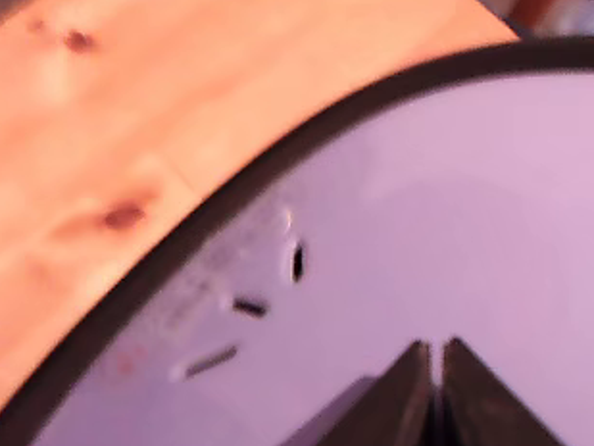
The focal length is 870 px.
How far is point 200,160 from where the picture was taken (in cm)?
45.6

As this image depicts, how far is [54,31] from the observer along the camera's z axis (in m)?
0.470

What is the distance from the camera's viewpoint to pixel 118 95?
1.518 feet

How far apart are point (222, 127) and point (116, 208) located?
0.070 metres

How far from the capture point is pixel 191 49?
0.482m

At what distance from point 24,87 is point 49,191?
0.196 feet

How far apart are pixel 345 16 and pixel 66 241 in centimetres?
20.6

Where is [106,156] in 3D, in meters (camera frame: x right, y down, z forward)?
(-0.094, -0.034, 0.448)

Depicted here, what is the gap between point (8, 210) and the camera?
42.8 cm

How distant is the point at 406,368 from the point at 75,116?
1.194 feet

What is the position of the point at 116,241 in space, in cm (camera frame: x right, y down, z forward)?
(-8.5, 0.8, 43.0)

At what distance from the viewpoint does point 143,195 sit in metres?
0.442

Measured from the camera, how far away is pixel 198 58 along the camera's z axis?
480 millimetres

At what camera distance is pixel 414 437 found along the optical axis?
0.104m

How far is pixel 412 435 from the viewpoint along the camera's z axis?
10.3cm

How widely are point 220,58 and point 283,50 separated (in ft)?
0.120

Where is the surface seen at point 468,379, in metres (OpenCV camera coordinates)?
(0.023, 0.021, 0.115)

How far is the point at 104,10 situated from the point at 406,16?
0.571ft
